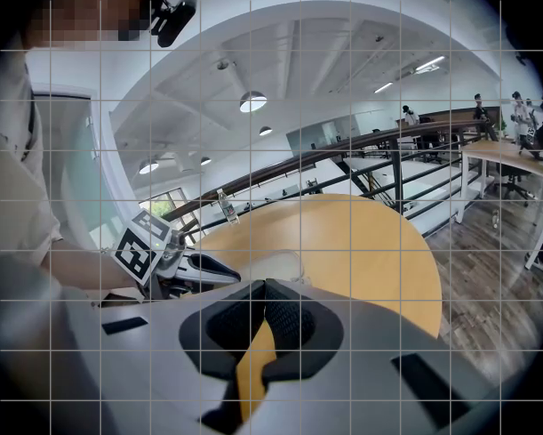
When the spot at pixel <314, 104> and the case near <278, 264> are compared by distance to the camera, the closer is the case near <278, 264>.
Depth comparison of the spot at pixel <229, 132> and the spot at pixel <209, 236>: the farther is the spot at pixel <229, 132>.
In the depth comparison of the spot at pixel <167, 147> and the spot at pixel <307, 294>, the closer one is the spot at pixel <307, 294>.
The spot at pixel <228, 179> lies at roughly 582 centimetres from the camera.
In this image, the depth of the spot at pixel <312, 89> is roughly 391 centimetres.
